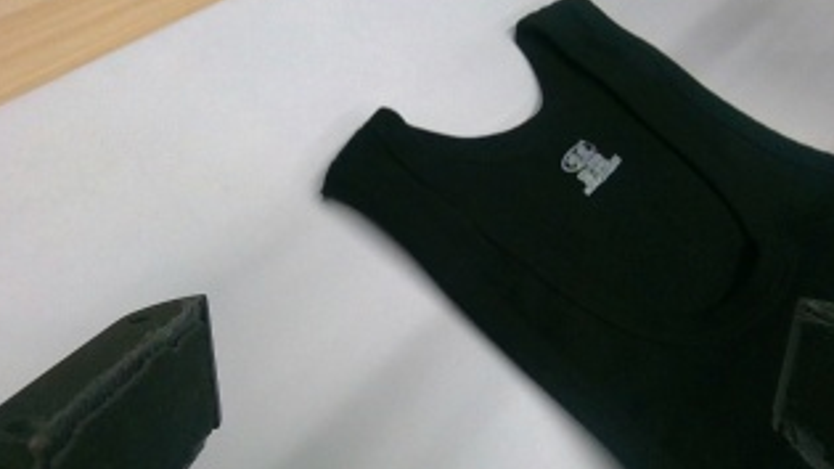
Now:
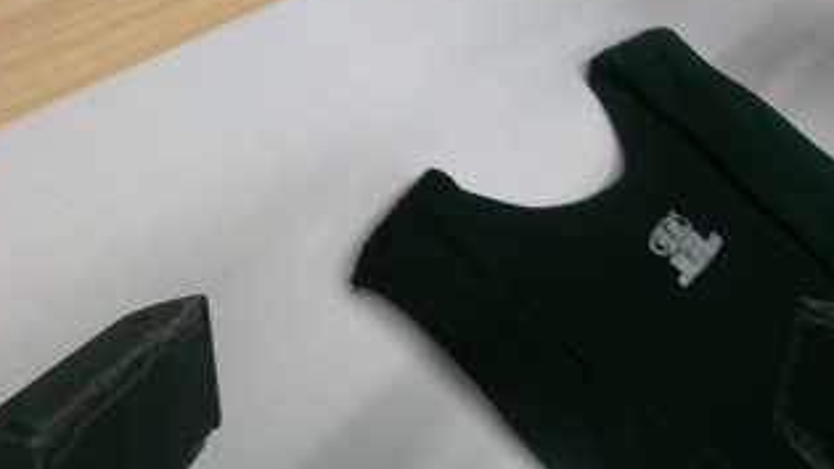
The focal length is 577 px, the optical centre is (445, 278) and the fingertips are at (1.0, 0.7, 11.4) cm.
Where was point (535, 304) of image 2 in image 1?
[467, 208]
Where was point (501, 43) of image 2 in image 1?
[444, 12]
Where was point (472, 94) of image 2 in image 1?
[418, 51]
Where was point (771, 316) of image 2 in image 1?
[661, 219]
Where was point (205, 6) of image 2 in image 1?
out of view
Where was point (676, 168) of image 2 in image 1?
[585, 105]
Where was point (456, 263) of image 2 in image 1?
[404, 178]
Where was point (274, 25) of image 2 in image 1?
[254, 2]
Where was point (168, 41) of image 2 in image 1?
[167, 20]
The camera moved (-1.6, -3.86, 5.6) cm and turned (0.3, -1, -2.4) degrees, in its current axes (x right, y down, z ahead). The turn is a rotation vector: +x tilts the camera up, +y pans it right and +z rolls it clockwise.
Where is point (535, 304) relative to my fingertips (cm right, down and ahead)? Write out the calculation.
Match in image 1: (467, 208)
Lens distortion: small
With the camera's turn undone = (467, 208) rotated by (-0.3, 1, 2.4) degrees = (480, 212)
Shift in y = 212 - 304 = -92 px
Pixels from centre = 212 - 278 = -66 px
Depth = (focal length * move down - pixels from centre * move ahead) / shift = (577 * (-3.86) - (-66) * 5.6) / (-92) = (-2227.22 - (-369.6)) / (-92) = -1857.62 / (-92) = 20.2 cm
Right of the camera = (x - centre x) * depth / focal length = (535 - 445) * 20.2 / 577 = 3.2 cm
Down from the camera = (y - centre y) * depth / focal length = (304 - 278) * 20.2 / 577 = 0.9 cm
Offset = (right, down, depth) - fingertips = (3.2, 0.9, 20.2) - (1.0, 0.7, 11.4) = (2.2, 0.2, 8.8) cm
Is that point where the fingertips would close? no
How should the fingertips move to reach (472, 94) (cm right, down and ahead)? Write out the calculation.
Match in image 1: (418, 51)
Lens distortion: small
With the camera's turn undone = (418, 51) rotated by (-0.3, 1, 2.4) degrees = (438, 54)
Shift in y = 54 - 94 = -40 px
Pixels from centre = 54 - 278 = -224 px
Depth = (focal length * move down - pixels from centre * move ahead) / shift = (577 * (-3.86) - (-224) * 5.6) / (-40) = (-2227.22 - (-1254.4)) / (-40) = -972.82 / (-40) = 24.3 cm
Right of the camera = (x - centre x) * depth / focal length = (472 - 445) * 24.3 / 577 = 1.1 cm
Down from the camera = (y - centre y) * depth / focal length = (94 - 278) * 24.3 / 577 = -7.7 cm
Offset = (right, down, depth) - fingertips = (1.1, -7.7, 24.3) - (1.0, 0.7, 11.4) = (0.1, -8.4, 12.9) cm
Is that point where the fingertips would close? no
